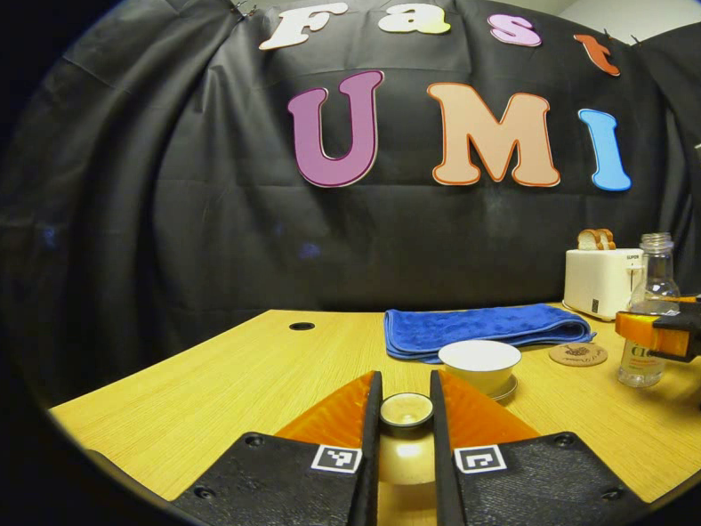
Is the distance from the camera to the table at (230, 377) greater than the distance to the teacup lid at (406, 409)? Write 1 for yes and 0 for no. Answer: 1
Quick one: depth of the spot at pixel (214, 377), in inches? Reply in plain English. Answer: From the lens, the spot at pixel (214, 377) is about 12.2in away.
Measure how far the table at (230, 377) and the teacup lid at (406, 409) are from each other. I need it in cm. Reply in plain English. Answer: The table at (230, 377) and the teacup lid at (406, 409) sit about 28.5cm from each other.
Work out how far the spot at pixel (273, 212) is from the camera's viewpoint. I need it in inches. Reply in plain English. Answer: The spot at pixel (273, 212) appears at a camera distance of 27.2in.
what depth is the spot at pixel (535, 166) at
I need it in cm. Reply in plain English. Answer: The spot at pixel (535, 166) has a depth from the camera of 54.5cm.
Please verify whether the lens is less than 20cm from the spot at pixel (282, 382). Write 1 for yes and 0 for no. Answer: 0
